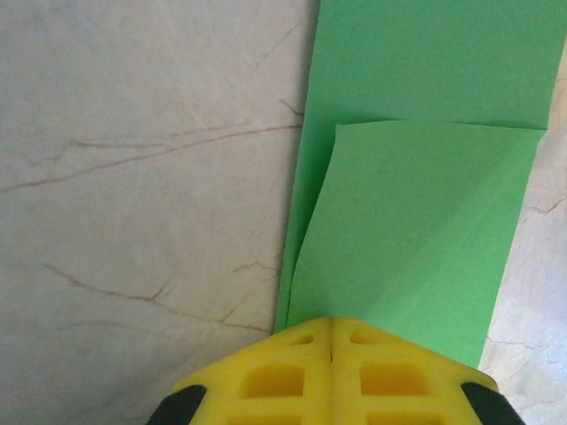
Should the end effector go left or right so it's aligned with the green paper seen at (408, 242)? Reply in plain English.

With the gripper as reference, the green paper seen at (408, 242) sits to the right.

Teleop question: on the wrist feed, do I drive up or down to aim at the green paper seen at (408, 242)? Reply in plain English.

In the camera picture, the vertical way to aim at the green paper seen at (408, 242) is up.

